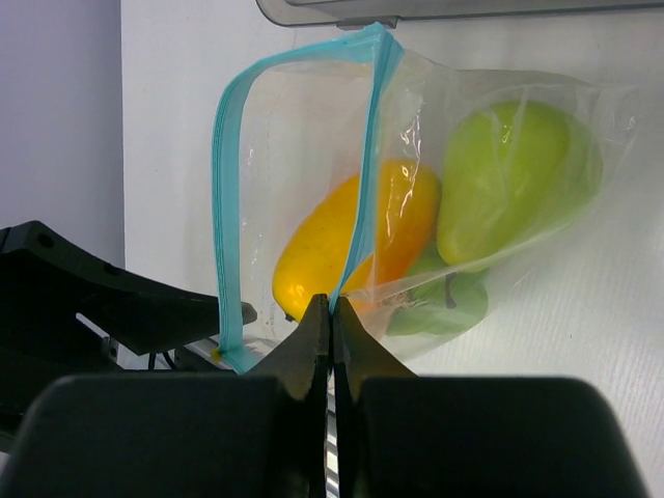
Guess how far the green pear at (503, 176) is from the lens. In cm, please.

~21.8 centimeters.

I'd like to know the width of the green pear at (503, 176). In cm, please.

~9.4 centimeters.

